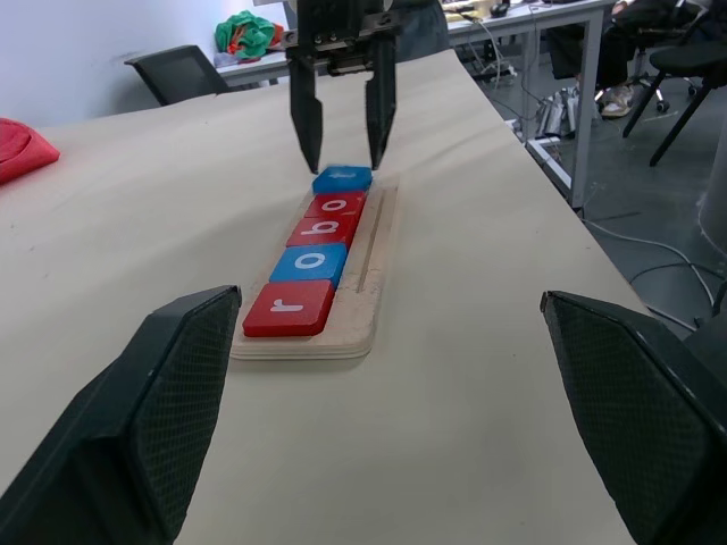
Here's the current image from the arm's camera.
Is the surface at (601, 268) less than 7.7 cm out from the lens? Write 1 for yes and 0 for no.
0
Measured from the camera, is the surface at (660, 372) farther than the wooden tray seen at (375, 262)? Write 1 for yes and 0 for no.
0
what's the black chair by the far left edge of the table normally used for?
It's normally used for sitting on.
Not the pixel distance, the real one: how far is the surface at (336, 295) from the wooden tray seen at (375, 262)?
2.7 cm
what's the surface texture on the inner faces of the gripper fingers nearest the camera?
They have a fine, grid-like ridged texture.
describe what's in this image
A wrist-camera view of a pale tabletop where red and blue letter tiles sit in a row on a wooden board, with a second dark gripper poised over the far end and chairs, another table and cables behind.
